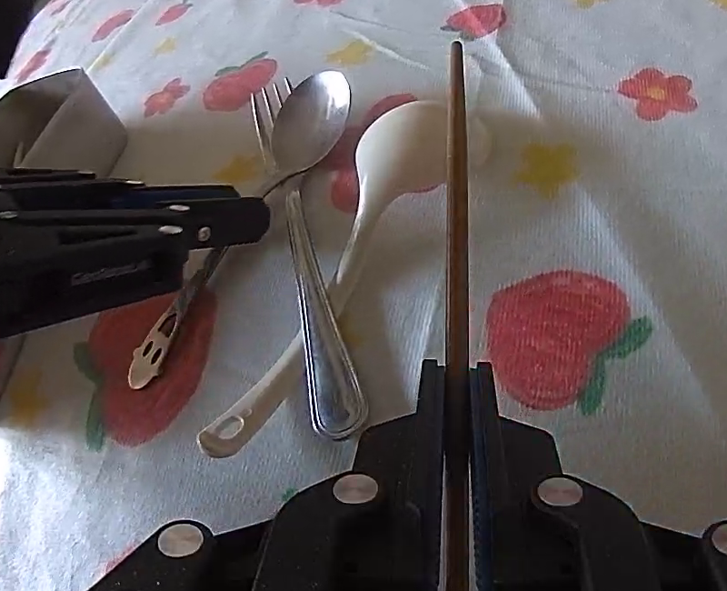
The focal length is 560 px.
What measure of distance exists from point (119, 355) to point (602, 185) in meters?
0.21

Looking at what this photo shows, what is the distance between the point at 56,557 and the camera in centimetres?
19.0

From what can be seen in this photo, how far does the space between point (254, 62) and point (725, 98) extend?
0.26m

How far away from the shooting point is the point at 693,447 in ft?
0.45

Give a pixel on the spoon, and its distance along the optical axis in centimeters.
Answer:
(313,121), 24.7 centimeters

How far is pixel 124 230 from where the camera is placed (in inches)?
5.82

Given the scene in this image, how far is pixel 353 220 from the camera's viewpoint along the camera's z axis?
0.736ft

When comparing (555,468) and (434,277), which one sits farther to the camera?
(434,277)

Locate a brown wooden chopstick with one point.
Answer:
[457,173]

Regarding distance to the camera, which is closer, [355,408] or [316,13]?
[355,408]

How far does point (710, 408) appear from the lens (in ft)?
0.46

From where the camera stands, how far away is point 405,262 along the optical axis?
0.672 ft

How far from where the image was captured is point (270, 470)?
0.18 m

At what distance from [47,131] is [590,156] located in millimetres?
272

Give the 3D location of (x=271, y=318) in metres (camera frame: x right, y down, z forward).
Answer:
(-0.035, 0.009, 0.213)

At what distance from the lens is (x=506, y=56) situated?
24.8 cm

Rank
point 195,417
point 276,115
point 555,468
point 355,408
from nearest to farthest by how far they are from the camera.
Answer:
point 555,468, point 355,408, point 195,417, point 276,115

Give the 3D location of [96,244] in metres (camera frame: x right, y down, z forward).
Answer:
(-0.070, -0.012, 0.133)

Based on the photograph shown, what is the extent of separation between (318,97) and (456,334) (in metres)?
0.16
